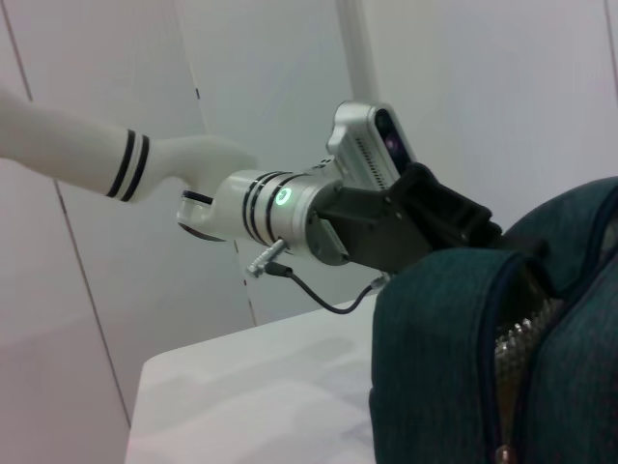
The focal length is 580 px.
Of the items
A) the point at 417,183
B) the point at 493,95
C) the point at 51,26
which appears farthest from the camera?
the point at 51,26

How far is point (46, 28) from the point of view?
4.474ft

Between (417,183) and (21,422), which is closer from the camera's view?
(417,183)

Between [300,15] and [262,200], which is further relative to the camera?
[300,15]

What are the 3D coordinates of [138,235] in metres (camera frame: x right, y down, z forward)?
(-0.458, 0.003, 1.517)

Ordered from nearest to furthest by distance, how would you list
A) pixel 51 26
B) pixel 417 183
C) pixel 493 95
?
pixel 417 183 → pixel 493 95 → pixel 51 26

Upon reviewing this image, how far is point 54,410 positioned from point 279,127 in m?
0.957

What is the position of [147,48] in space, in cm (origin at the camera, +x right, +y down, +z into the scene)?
(-40.1, -44.1, 140.4)

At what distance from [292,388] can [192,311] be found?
3.465 feet

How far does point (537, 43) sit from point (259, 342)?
503 millimetres

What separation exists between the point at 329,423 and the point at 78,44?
120.8cm

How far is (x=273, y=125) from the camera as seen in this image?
1.446m

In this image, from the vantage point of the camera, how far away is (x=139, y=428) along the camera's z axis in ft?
1.841

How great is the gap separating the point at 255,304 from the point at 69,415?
0.573 meters

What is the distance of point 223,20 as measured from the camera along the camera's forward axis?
1.378 m

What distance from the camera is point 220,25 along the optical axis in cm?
138.1

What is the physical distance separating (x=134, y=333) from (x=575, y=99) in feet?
4.129

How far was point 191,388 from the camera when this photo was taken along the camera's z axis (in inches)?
24.74

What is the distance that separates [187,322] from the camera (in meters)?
1.596

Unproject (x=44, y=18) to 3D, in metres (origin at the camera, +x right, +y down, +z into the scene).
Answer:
(-0.622, -0.495, 1.358)

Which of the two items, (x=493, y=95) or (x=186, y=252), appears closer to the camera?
(x=493, y=95)

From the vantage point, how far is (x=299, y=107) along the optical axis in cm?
143.6

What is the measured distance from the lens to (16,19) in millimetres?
1350
